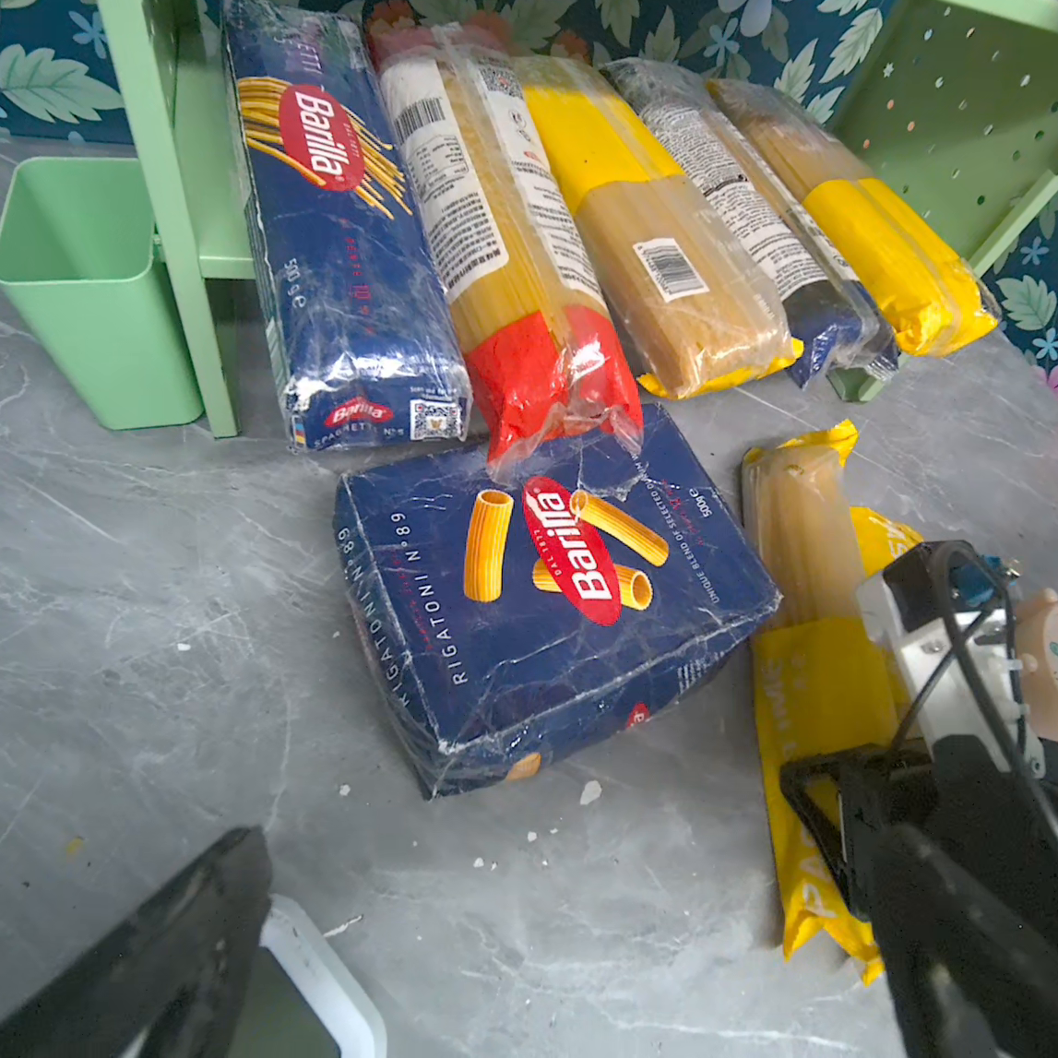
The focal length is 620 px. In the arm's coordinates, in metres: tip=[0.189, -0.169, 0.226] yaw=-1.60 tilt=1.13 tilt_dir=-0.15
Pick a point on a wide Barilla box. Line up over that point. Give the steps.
Wide Barilla box: pixel (552, 599)
Spot straight below the gripper: (436, 961)
Error right in the picture ≈ 0.032 m
Error up in the picture ≈ 0.133 m
Picture right, in the arm's axes = (cos(yaw), sin(yaw)) = (cos(-1.60), sin(-1.60)) = (-0.029, -1.000)
Picture up, in the arm's axes = (-sin(yaw), cos(yaw)) = (1.000, -0.029)
Move = error right · picture right + error up · picture up = 0.032 · (-0.029, -1.000) + 0.133 · (1.000, -0.029) = (0.132, -0.036) m
Goal = tip + move = (0.189, -0.169) + (0.132, -0.036) = (0.321, -0.205) m
Distance to move = √(0.132² + (-0.036)²) = 0.137 m
Lined up already (within 0.02 m)? 0.137 ≥ 0.02, so no
